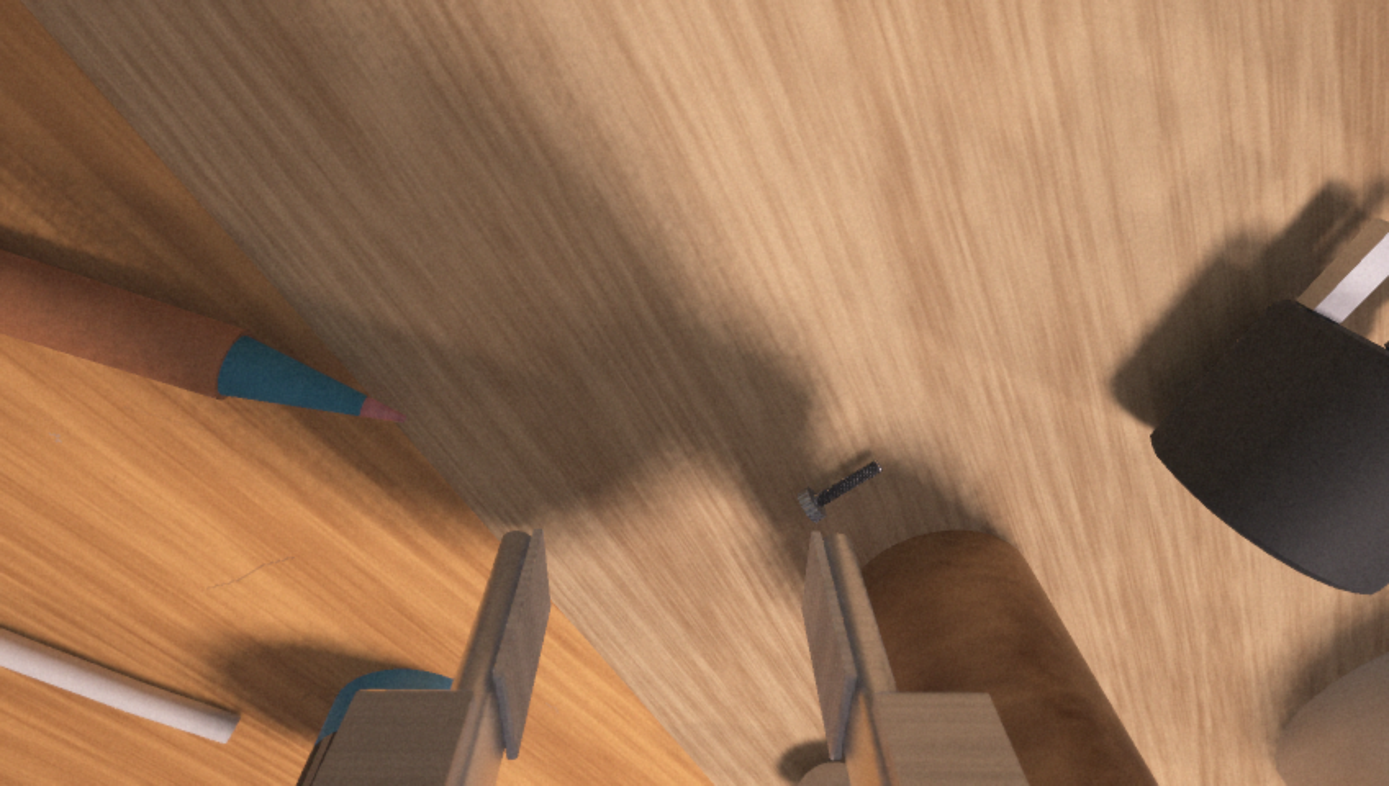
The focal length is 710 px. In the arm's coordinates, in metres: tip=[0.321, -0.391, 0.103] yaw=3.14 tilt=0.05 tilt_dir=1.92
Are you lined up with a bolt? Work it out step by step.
Bolt: at (834, 492)
Going straight down, the gripper lands at: (676, 510)
Offset right in the image ≈ 0.033 m
Offset up in the image ≈ 0.009 m
Image right, in the arm's axes = (cos(yaw), sin(yaw)) = (cos(3.14), sin(3.14)) = (-1.000, 0.002)
Image up, in the arm's axes = (-sin(yaw), cos(yaw)) = (-0.002, -1.000)
Move = offset right × image right + offset up × image up = 0.033 × (-1.000, 0.002) + 0.009 × (-0.002, -1.000) = (-0.033, -0.009) m
Target = tip + move = (0.321, -0.391) + (-0.033, -0.009) = (0.288, -0.400) m
Distance to move = √((-0.033)² + (-0.009)²) = 0.034 m
Lined up (within 0.02 m)? 0.034 ≥ 0.02, so no
